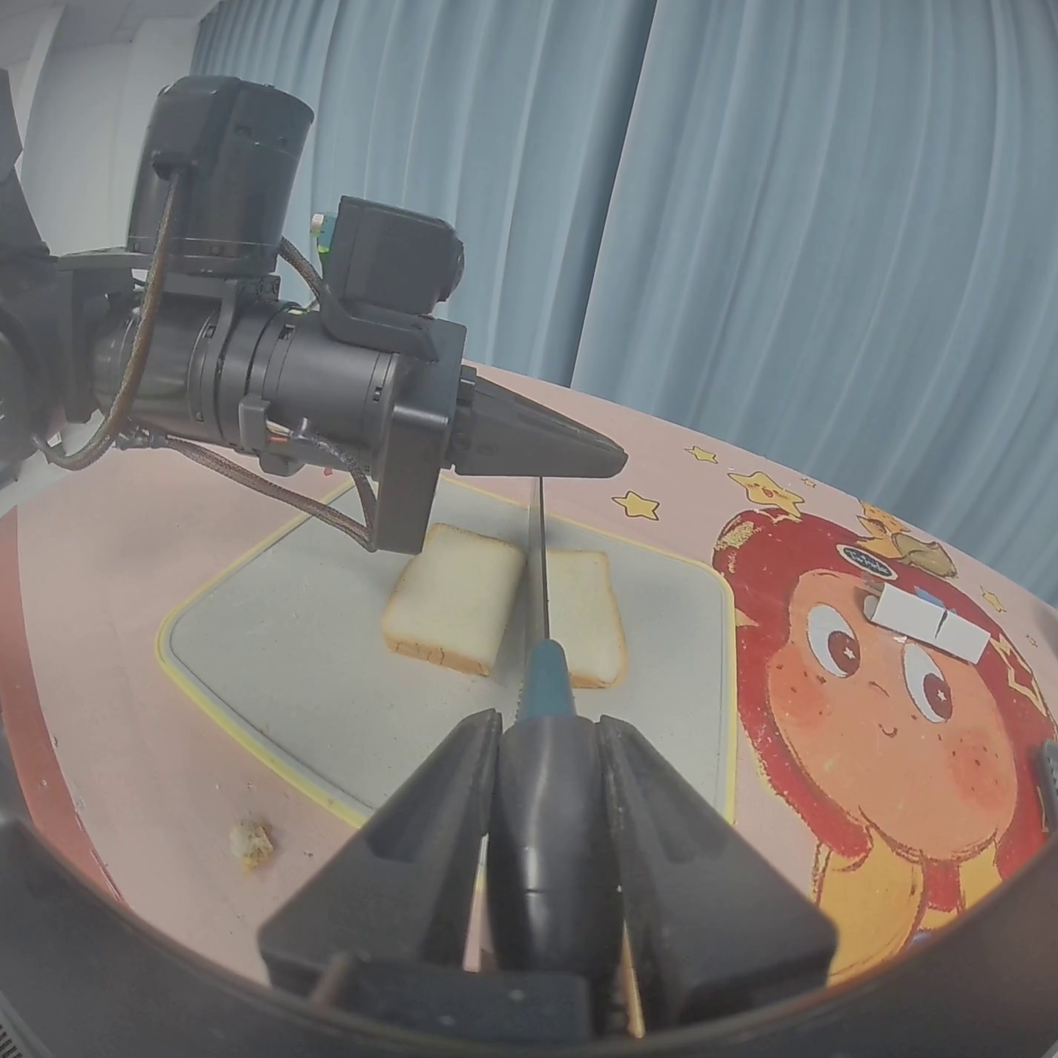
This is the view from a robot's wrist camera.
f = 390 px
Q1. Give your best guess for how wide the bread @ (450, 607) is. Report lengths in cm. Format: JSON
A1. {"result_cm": 5.5}

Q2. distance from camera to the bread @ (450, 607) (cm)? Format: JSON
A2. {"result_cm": 16.5}

